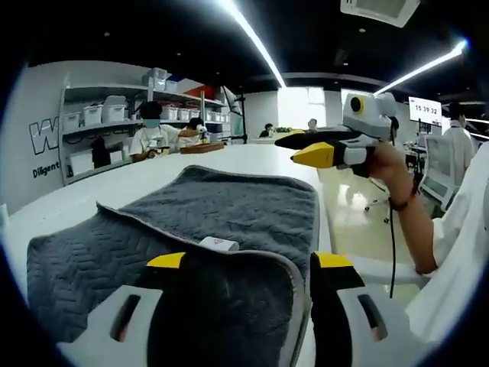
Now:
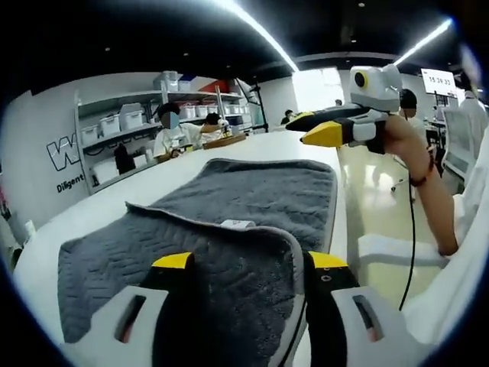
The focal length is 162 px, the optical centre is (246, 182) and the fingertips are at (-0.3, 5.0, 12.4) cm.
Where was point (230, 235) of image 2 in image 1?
[212, 255]
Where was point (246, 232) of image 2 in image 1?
[230, 255]
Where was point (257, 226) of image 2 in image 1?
[242, 250]
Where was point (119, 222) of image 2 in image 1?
[89, 224]
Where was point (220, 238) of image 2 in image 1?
[199, 257]
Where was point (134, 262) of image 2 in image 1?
[105, 275]
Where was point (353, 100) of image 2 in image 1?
[345, 123]
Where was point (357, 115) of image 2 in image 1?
[349, 138]
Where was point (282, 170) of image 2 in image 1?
[262, 185]
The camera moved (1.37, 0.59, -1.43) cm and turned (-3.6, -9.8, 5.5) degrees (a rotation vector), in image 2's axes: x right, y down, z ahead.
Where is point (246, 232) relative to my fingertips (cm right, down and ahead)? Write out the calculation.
In image 1: (230, 255)
Lens distortion: small
Corrected for the turn = (230, 255) rotated by (3.6, 9.8, -5.5) degrees = (264, 243)
Disparity in x = 264 - 246 = 18 px
Pixels from centre = 264 - 246 = 18 px
Depth = (focal length × move right - pixels from centre × move ahead) / disparity = (162 × 1.37 - 18 × (-1.43)) / 18 = (221.94 - (-25.74)) / 18 = 247.68 / 18 = 13.8 cm
Right of the camera = (x - centre x) × depth / focal length = (246 - 246) × 13.8 / 162 = 0.0 cm
Down from the camera = (y - centre y) × depth / focal length = (232 - 182) × 13.8 / 162 = 4.3 cm
From the fingertips = (right, down, depth) - fingertips = (0.0, 4.3, 13.8) - (-0.3, 5.0, 12.4) = (0.3, -0.7, 1.4) cm
Between the fingers? maybe
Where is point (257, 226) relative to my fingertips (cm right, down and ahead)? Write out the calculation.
In image 1: (242, 250)
Lens distortion: small
Corrected for the turn = (242, 250) rotated by (3.6, 9.8, -5.5) degrees = (276, 238)
Disparity in x = 276 - 257 = 19 px
Pixels from centre = 276 - 246 = 30 px
Depth = (focal length × move right - pixels from centre × move ahead) / disparity = (162 × 1.37 - 30 × (-1.43)) / 19 = (221.94 - (-42.9)) / 19 = 264.84 / 19 = 13.9 cm
Right of the camera = (x - centre x) × depth / focal length = (257 - 246) × 13.9 / 162 = 0.9 cm
Down from the camera = (y - centre y) × depth / focal length = (226 - 182) × 13.9 / 162 = 3.8 cm
From the fingertips = (right, down, depth) - fingertips = (0.9, 3.8, 13.9) - (-0.3, 5.0, 12.4) = (1.2, -1.2, 1.5) cm
Between the fingers? maybe
